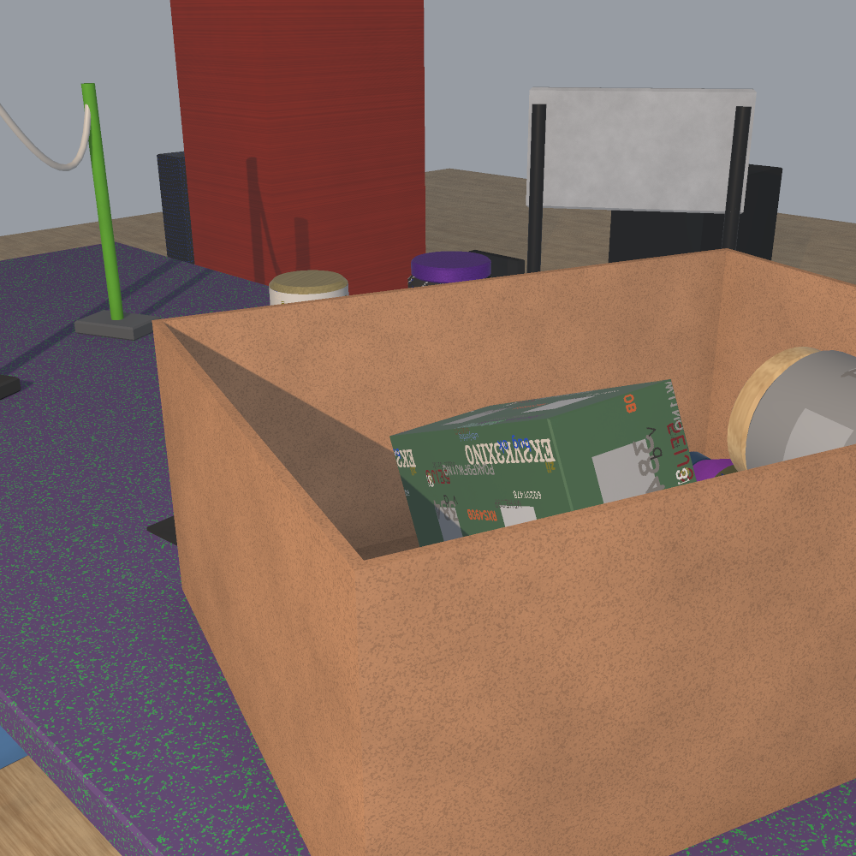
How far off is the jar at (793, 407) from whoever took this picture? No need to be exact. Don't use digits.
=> fifty centimetres
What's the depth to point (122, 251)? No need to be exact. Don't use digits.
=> one hundred fifty-two centimetres
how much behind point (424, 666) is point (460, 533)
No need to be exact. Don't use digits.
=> eighteen centimetres
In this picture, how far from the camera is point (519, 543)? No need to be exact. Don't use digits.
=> thirty-three centimetres
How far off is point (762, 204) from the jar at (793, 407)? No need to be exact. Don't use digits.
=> two hundred seventy-eight centimetres
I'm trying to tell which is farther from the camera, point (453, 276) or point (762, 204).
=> point (762, 204)
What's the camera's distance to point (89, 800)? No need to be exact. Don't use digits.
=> forty-seven centimetres
